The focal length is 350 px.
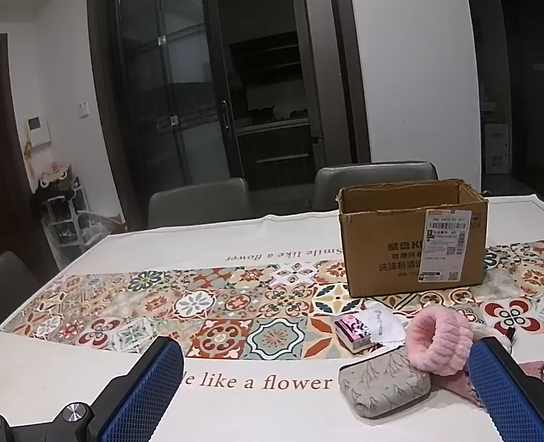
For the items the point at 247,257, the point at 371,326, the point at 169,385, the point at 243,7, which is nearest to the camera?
the point at 169,385

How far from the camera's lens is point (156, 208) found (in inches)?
45.13

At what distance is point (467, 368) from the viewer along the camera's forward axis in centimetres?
32.1

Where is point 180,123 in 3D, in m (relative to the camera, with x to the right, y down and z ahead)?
(-0.559, -0.581, 1.984)

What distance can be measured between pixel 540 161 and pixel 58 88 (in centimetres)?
407.4

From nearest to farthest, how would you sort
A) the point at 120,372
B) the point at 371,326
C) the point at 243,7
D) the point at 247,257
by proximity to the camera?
the point at 371,326
the point at 120,372
the point at 247,257
the point at 243,7

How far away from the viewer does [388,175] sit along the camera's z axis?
96.4cm

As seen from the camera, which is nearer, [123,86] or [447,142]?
[447,142]

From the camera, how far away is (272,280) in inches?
26.57

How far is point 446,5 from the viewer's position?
4.282 ft

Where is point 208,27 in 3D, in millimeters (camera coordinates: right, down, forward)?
(-392, -1079, 1717)

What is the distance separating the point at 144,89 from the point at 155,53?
23.5 cm

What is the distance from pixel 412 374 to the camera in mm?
335

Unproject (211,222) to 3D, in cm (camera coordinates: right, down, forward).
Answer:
(-19.3, 0.5, 109.8)

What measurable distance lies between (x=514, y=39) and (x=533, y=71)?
1.625ft

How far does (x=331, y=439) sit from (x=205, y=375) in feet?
0.693

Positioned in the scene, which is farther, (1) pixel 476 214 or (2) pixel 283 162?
(2) pixel 283 162

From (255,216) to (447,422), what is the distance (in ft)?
2.813

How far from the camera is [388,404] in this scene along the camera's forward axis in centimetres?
32.0

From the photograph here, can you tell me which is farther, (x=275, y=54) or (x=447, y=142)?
(x=275, y=54)

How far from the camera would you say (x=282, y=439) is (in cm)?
33.2

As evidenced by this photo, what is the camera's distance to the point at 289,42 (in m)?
3.477

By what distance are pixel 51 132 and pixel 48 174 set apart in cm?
32.2
